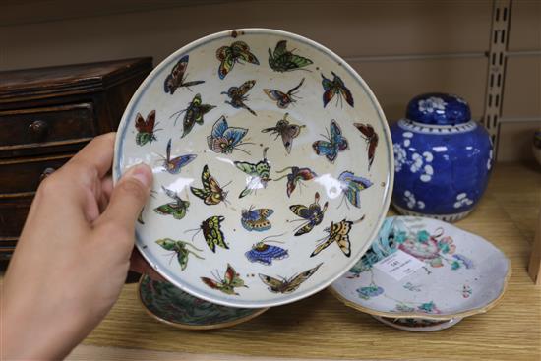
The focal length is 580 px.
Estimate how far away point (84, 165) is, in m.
0.434
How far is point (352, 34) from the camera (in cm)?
72.5
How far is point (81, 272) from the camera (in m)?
0.383
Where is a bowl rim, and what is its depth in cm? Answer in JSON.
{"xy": [386, 189], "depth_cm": 44.6}
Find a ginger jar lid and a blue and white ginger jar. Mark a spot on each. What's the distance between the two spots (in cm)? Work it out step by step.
Ginger jar lid: at (438, 109), depth ≈ 58.8 cm
Blue and white ginger jar: at (440, 158), depth ≈ 57.7 cm
Offset across the image ≈ 5.0 cm
Depth offset = 58.8 - 57.7 = 1.1 cm
Distance = sqrt(offset across the image^2 + depth offset^2) = sqrt(5.0^2 + 1.1^2) = 5.1 cm
